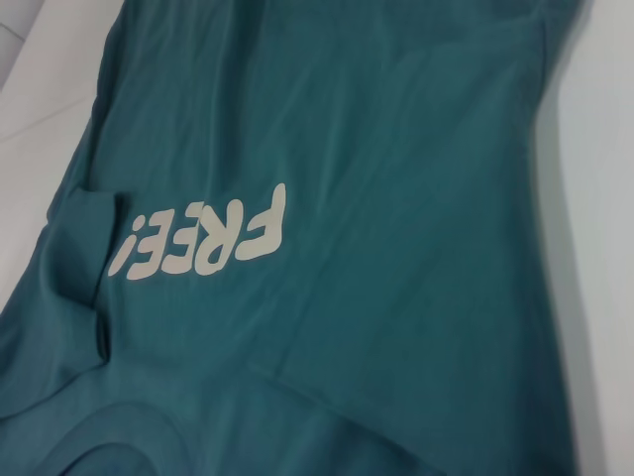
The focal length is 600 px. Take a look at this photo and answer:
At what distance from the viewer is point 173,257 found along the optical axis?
403 millimetres

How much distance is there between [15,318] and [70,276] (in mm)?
76

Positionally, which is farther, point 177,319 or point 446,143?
point 177,319

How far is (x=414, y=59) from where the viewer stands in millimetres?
334

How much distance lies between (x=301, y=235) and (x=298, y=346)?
0.215 ft

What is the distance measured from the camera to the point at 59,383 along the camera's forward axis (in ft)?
1.379

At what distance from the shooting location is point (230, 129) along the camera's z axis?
426mm

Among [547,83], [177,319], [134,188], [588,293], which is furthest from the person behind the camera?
[134,188]

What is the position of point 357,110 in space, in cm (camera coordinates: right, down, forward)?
(2.0, -7.5, 34.7)

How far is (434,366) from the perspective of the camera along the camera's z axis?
0.794 ft

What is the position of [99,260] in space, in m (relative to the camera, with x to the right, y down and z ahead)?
(-0.170, 0.015, 0.460)

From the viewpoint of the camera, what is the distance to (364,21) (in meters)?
0.383

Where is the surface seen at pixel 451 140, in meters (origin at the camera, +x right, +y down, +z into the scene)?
(0.062, -0.048, 0.289)

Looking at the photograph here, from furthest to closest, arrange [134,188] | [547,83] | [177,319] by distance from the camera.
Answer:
[134,188], [177,319], [547,83]

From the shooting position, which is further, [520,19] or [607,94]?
[520,19]

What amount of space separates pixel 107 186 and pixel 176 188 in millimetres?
103

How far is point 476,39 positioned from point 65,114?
51.3 centimetres

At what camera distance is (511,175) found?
260 mm

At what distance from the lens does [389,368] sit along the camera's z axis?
0.255 meters

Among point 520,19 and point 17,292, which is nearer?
point 520,19

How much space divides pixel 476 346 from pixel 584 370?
0.039 meters

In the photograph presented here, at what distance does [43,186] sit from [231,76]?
0.277 meters

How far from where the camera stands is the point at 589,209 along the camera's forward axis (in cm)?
23.9
